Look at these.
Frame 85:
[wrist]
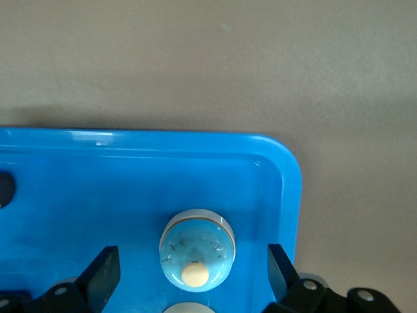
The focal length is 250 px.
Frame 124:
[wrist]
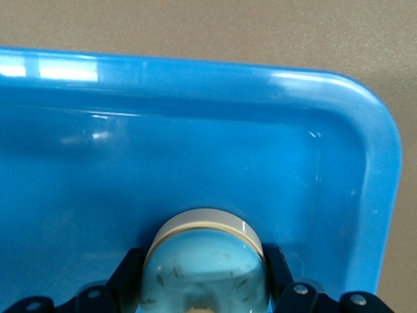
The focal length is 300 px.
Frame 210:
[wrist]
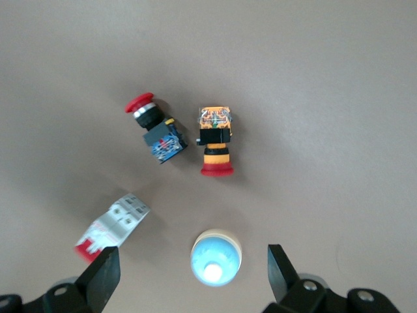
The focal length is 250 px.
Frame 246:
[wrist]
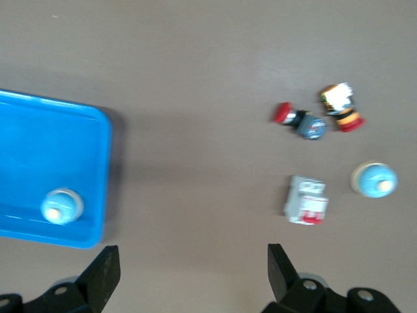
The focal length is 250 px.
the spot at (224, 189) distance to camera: 46.5 cm.
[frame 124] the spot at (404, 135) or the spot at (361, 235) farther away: The spot at (404, 135).
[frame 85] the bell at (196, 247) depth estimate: 18.6 cm.
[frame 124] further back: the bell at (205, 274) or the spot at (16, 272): The spot at (16, 272).
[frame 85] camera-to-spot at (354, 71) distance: 19.3 cm.
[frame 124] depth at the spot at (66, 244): 15.8 cm.
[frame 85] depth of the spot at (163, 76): 20.0 cm.
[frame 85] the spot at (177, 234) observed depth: 19.3 cm.
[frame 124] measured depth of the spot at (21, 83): 10.8 cm.
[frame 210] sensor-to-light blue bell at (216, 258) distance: 29.1 cm.
